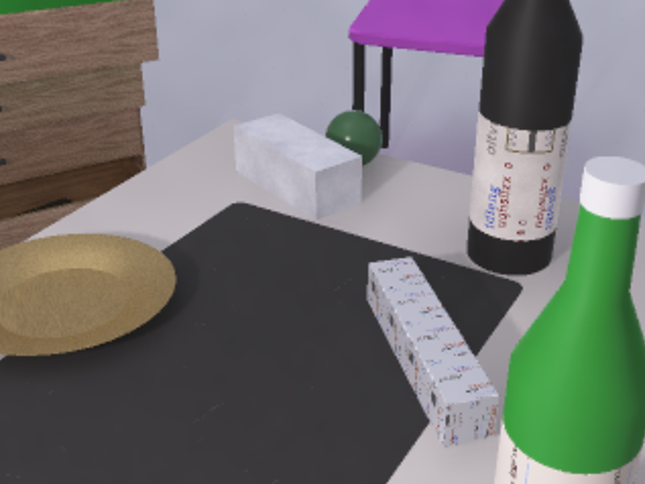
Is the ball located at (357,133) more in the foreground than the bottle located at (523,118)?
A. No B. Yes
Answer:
A
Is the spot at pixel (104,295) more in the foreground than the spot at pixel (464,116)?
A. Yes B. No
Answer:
A
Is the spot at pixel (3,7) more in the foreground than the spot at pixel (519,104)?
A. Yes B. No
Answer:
B
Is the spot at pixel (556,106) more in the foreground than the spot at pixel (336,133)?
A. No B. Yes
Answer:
B
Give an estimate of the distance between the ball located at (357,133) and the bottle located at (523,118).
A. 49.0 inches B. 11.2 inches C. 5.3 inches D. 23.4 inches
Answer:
B
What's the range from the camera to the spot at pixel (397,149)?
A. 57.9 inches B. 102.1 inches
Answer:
B
